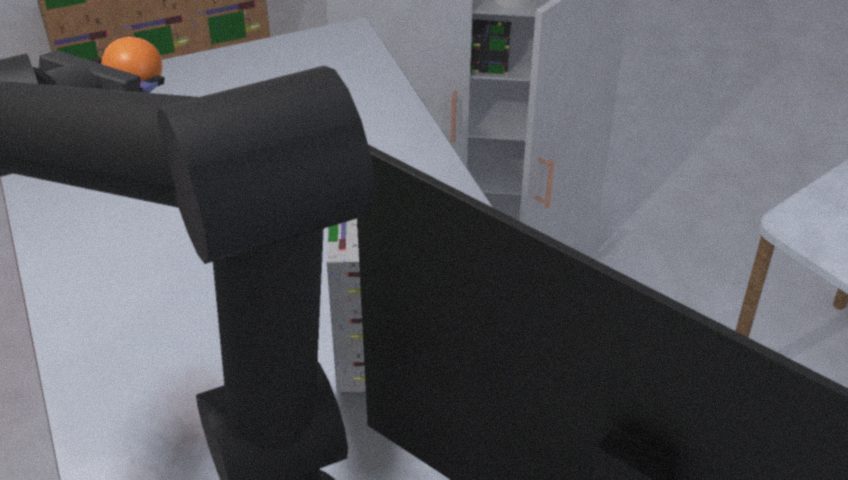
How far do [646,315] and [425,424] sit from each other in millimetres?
336

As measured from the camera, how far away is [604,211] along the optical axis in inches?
109.29

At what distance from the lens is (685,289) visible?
2.58 meters

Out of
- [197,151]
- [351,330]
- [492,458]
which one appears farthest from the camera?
[351,330]

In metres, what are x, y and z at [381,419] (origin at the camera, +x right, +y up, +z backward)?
(-0.041, -0.174, -1.119)

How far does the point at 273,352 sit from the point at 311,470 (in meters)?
0.21

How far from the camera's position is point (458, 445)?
1.05 metres

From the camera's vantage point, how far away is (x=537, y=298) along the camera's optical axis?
862mm

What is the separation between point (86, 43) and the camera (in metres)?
2.77

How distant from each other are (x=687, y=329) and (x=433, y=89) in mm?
1666

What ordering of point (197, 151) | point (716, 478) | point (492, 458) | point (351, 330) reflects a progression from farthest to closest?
point (351, 330) > point (492, 458) > point (716, 478) > point (197, 151)

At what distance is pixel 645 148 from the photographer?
2.95 m

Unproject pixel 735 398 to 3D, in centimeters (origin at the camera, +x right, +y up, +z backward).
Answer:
(21.1, -10.7, -78.4)

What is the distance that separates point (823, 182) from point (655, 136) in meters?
0.87

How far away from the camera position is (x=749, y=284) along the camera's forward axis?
2159 millimetres

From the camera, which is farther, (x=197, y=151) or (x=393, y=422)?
(x=393, y=422)

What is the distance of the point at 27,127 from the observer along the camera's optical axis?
864mm

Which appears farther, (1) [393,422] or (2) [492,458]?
(1) [393,422]

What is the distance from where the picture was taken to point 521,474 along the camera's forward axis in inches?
39.80

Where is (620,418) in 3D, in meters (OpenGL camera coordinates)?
(0.149, -0.135, -0.877)

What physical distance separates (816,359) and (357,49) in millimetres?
1268

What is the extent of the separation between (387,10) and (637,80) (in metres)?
1.11

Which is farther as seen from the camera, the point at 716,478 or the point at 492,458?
the point at 492,458
